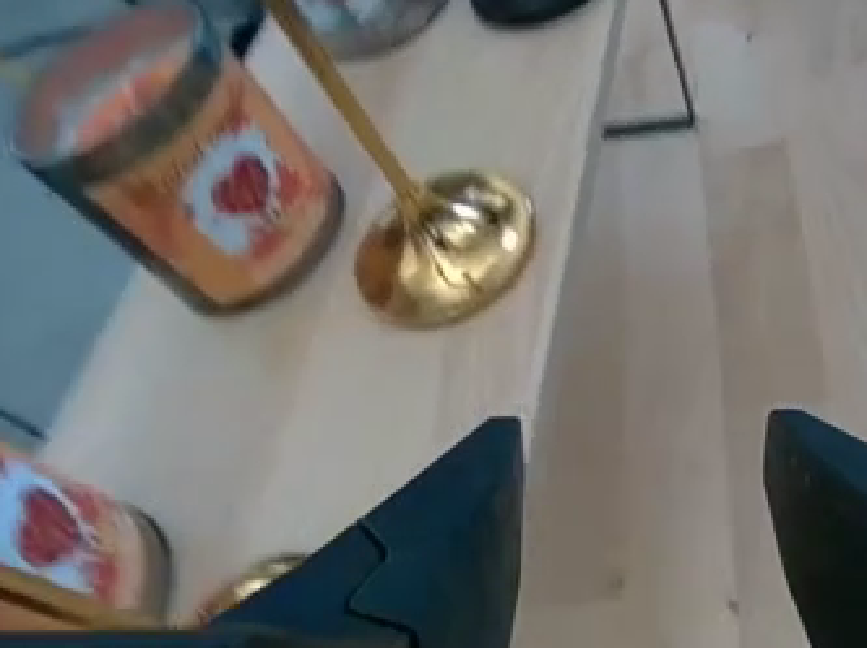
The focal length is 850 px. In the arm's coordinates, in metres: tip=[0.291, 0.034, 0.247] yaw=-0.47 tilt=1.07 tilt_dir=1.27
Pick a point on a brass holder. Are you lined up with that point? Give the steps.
Brass holder: pixel (443, 248)
Spot straight below the gripper: below the image
Error right in the image ~ -0.079 m
Error up in the image ~ 0.136 m
Image right, in the arm's axes = (cos(yaw), sin(yaw)) = (cos(-0.47), sin(-0.47)) = (0.892, -0.453)
Image up, in the arm's axes = (-sin(yaw), cos(yaw)) = (0.453, 0.892)
Move = error right * image right + error up * image up = -0.079 * (0.892, -0.453) + 0.136 * (0.453, 0.892) = (-0.009, 0.157) m
Target = tip + move = (0.291, 0.034) + (-0.009, 0.157) = (0.282, 0.191) m
Distance to move = sqrt((-0.009)**2 + 0.157**2) = 0.157 m
Lined up (within 0.02 m)? 0.157 >= 0.02, so no
